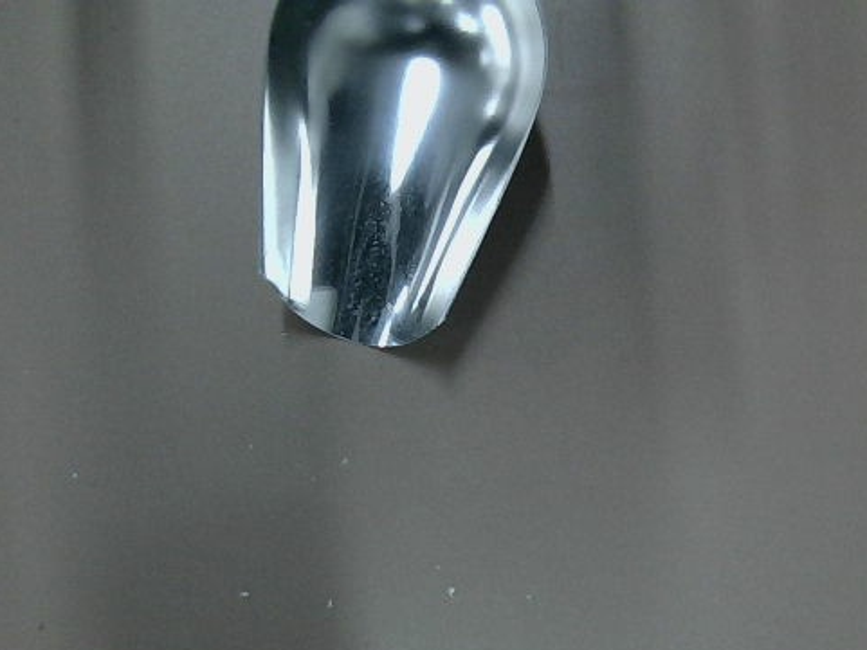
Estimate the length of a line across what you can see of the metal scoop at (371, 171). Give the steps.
Actual size: about 8.9 cm
Endpoints: (263, 170), (510, 174)
Size in pixels = sqrt((510 - 263)^2 + (174 - 170)^2) = 247 px
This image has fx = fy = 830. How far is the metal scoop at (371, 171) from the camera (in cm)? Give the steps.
Distance from the camera = focal length * actual size / size in pixels = 830 * 8.9 / 247 = 29.9 cm
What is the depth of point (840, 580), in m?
0.33
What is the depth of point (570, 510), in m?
0.33
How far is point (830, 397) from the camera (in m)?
0.33
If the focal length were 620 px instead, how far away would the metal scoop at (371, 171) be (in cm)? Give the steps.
Distance from the camera = focal length * actual size / size in pixels = 620 * 8.9 / 247 = 22.3 cm
